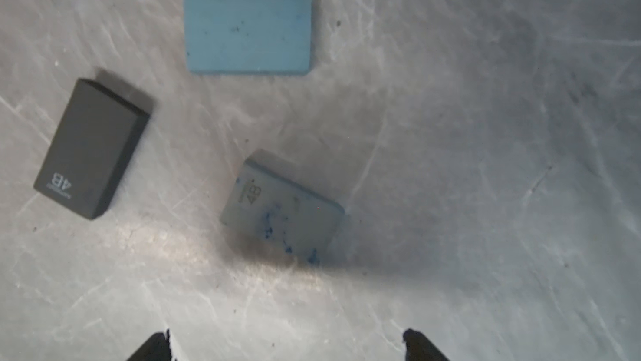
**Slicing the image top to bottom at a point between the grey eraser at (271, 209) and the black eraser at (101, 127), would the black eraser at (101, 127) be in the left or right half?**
Left

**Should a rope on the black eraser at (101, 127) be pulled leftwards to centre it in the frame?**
No

